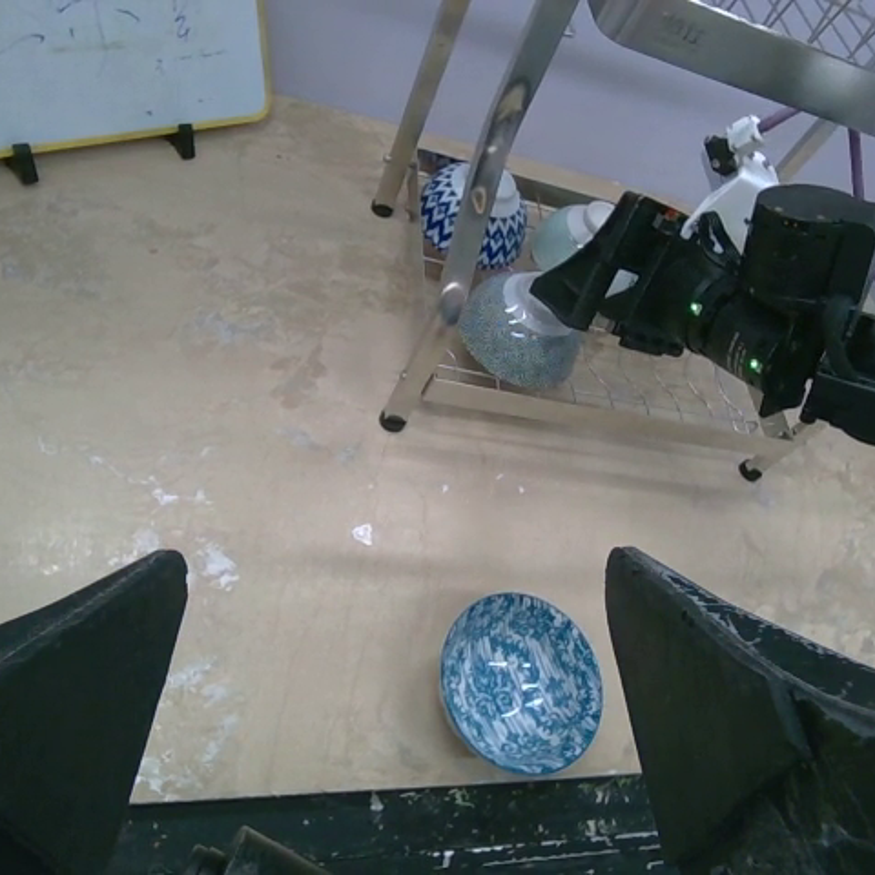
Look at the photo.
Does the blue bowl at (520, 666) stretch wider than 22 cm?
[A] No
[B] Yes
A
